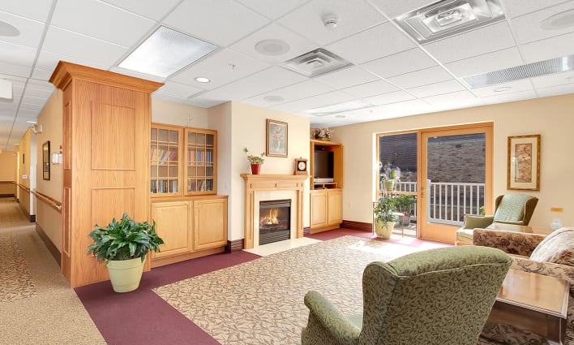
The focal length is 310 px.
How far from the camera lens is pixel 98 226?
3.45m

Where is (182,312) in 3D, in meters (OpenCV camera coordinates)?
(-1.04, 1.38, 2.98)

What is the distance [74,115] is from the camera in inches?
135

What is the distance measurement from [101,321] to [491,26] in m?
4.31

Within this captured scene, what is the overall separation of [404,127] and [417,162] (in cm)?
79

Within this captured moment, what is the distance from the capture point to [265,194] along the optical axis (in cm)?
578

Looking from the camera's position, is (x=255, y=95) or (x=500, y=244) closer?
(x=500, y=244)

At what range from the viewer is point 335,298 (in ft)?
11.2

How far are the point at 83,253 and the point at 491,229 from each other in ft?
16.2

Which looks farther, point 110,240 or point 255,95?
point 255,95

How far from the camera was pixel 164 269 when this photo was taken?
434cm

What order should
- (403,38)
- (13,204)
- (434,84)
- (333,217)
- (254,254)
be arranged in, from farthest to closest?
(13,204) → (333,217) → (254,254) → (434,84) → (403,38)

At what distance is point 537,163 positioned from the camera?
16.9 ft

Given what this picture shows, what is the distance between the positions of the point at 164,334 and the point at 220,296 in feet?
2.87

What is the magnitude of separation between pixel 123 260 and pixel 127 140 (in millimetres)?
1522

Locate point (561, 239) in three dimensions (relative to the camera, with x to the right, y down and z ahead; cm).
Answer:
(232, 57, 276)

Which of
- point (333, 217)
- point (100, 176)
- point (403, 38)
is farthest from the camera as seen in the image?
point (333, 217)

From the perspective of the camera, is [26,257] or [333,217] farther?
[333,217]

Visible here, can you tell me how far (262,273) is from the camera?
4.15 m

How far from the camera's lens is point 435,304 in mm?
1309

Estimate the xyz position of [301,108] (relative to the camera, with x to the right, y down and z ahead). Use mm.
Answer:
(247, -1217, 5873)

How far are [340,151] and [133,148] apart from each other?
17.0 ft

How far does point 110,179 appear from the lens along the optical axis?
3.72 meters
